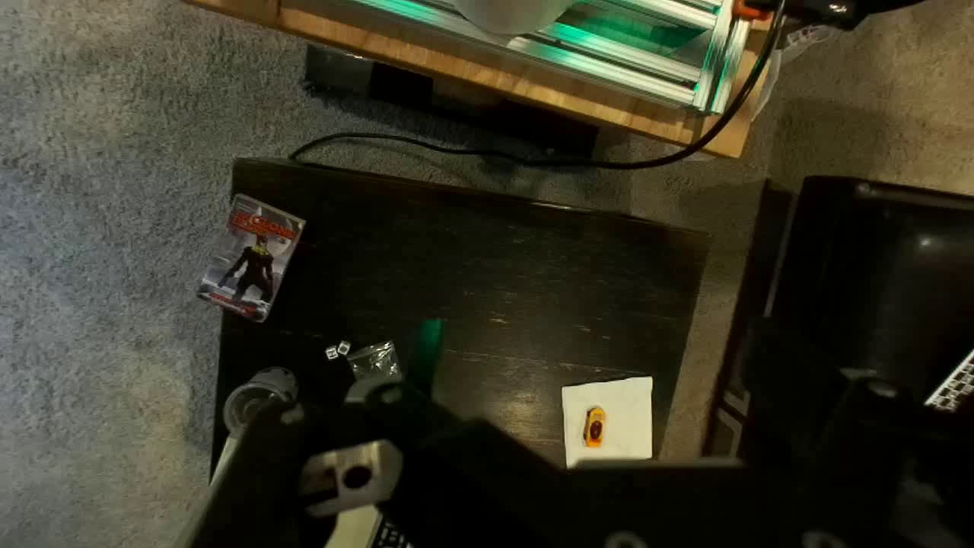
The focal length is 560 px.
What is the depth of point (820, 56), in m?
1.362
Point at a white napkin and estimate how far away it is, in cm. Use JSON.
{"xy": [628, 418], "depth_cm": 102.4}
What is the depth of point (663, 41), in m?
0.587
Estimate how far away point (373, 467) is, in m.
0.113
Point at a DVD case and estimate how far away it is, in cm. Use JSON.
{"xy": [253, 258], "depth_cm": 90.0}
